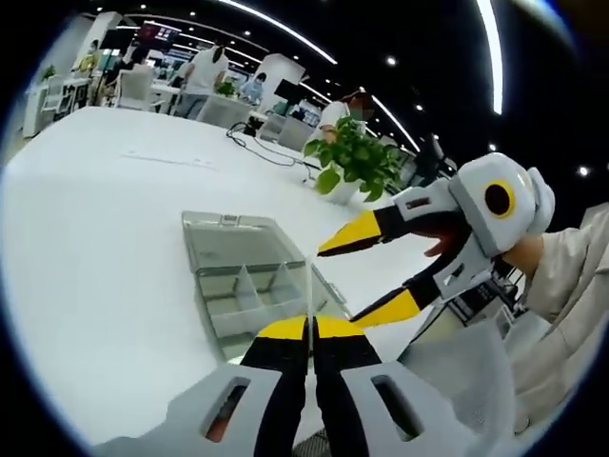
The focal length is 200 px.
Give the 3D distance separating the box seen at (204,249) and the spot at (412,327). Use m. 0.395
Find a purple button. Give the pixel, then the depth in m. Not in frame
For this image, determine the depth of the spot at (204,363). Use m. 0.136
